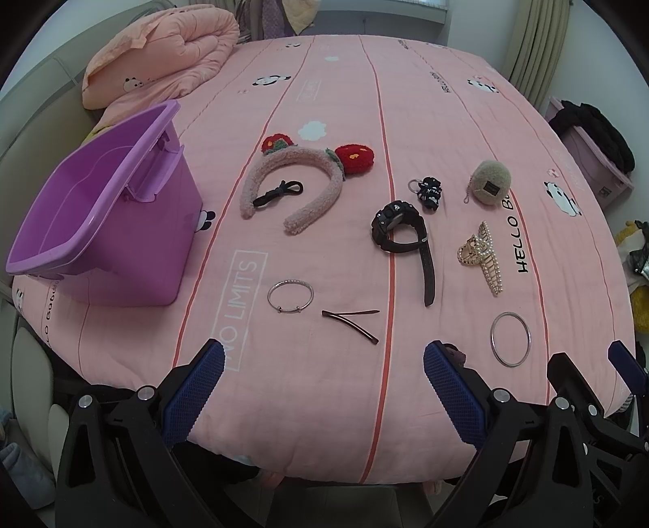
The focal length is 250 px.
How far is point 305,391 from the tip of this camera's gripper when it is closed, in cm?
14.6

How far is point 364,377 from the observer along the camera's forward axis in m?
0.25

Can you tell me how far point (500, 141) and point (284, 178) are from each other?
507 mm

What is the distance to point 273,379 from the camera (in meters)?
0.25

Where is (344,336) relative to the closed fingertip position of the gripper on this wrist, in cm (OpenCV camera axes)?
(2.1, 3.6, 13.6)

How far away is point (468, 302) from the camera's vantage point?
0.28m

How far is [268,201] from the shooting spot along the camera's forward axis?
34.8cm

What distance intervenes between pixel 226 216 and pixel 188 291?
12.6 cm

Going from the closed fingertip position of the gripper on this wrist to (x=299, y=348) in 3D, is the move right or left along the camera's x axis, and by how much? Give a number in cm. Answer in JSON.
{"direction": "left", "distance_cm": 2.7}

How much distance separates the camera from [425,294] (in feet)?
0.92

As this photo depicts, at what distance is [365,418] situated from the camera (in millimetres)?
226

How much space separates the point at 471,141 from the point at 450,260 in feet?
1.08

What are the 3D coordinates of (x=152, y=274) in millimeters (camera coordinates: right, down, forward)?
(-201, 3, 240)

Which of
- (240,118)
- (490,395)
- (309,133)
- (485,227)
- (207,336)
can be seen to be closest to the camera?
(490,395)

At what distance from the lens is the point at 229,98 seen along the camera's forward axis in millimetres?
577

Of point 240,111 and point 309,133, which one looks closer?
point 309,133

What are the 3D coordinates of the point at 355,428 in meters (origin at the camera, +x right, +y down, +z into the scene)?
(0.032, 0.164, 0.222)

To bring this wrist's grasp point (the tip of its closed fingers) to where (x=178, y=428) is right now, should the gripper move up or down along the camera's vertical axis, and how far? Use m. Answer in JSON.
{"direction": "down", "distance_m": 0.019}

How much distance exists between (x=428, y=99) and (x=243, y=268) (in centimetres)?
63.3

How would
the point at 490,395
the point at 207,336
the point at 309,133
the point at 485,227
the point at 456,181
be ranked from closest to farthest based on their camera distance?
the point at 490,395
the point at 207,336
the point at 485,227
the point at 456,181
the point at 309,133

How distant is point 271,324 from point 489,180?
0.37 m

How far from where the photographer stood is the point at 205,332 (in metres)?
0.27

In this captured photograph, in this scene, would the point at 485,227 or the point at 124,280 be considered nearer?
the point at 124,280

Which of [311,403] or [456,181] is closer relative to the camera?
[311,403]

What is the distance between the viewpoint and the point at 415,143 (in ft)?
1.36

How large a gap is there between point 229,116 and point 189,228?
0.38m

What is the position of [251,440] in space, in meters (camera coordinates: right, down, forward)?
(-0.080, 0.183, 0.218)
